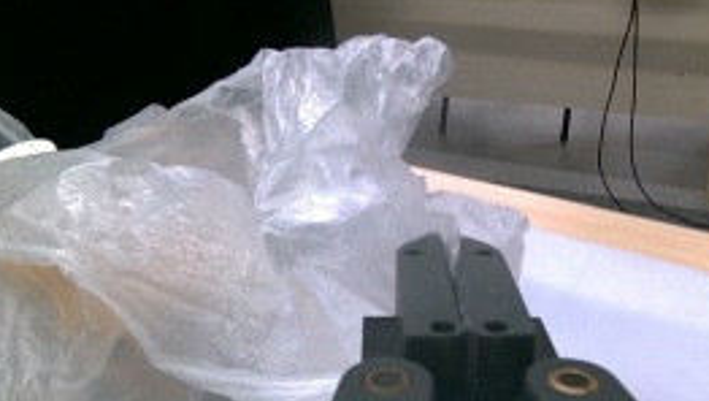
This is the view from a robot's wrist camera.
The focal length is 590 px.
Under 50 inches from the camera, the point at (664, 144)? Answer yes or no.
No.

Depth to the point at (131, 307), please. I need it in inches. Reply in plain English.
Maybe 5.4 inches.

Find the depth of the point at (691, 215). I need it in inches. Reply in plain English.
57.6 inches or so.

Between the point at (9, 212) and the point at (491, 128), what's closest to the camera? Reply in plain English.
The point at (9, 212) is nearer.

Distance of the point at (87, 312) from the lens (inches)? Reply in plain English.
It's about 6.3 inches away.

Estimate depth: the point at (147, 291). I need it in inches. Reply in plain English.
5.5 inches.

